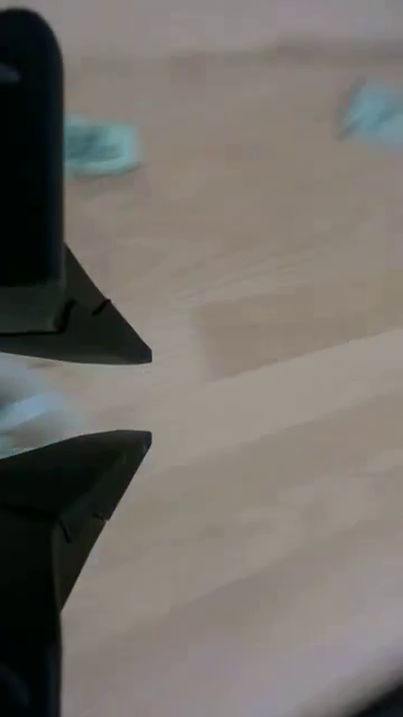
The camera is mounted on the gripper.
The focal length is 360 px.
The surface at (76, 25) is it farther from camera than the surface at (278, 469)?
nope
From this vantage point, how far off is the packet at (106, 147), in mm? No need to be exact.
200 mm
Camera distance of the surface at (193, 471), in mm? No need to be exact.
235 mm
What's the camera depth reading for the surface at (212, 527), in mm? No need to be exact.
243 mm
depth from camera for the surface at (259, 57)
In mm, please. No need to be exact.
224 mm
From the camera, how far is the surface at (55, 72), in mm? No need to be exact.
35 mm
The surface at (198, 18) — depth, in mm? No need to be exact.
210 mm
